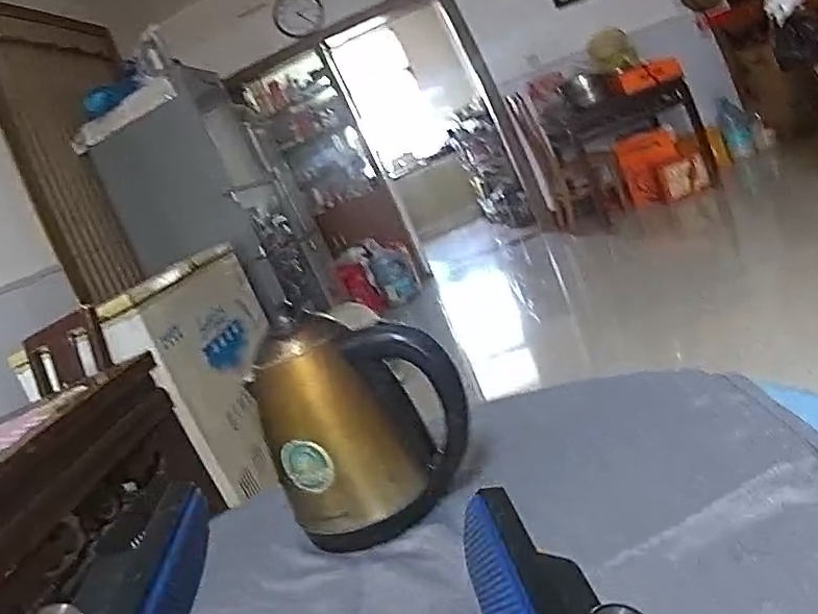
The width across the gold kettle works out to 18.8 centimeters.
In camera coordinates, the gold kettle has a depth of 55.9 centimeters.
